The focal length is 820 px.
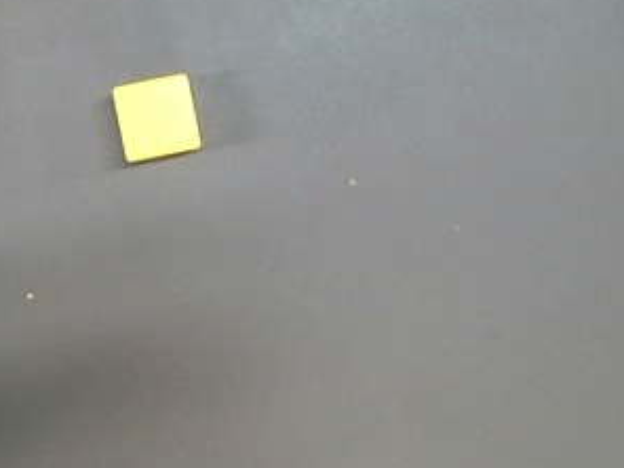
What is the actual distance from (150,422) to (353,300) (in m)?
0.175

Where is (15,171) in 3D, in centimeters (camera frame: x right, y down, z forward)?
(-21.1, -4.4, 55.9)

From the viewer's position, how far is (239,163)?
57.8 cm

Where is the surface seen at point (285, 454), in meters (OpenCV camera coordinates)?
(-0.021, 0.166, 0.615)

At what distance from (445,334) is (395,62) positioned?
19.9cm

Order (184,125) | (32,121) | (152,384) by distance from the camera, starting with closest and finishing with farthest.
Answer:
(184,125), (32,121), (152,384)

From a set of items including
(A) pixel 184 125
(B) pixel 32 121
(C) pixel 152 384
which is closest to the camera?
(A) pixel 184 125

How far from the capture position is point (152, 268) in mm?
582

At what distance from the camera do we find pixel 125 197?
1.875 feet

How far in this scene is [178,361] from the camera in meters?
0.594

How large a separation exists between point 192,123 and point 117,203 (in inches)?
3.70

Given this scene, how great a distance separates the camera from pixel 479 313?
61.6 cm

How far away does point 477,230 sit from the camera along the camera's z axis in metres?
0.606

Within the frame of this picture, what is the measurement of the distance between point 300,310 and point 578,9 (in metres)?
0.284

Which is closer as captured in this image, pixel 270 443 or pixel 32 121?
pixel 32 121

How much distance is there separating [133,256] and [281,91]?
0.157 m

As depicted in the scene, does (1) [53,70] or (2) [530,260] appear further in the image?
(2) [530,260]

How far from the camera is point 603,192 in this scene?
0.613 metres

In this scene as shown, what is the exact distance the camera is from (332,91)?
1.899 feet

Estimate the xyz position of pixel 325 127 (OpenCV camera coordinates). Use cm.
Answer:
(0.8, -7.5, 58.2)

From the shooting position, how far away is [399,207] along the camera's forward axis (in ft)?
1.959

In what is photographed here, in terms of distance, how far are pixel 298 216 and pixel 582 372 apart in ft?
0.792

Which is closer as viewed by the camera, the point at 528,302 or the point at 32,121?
the point at 32,121
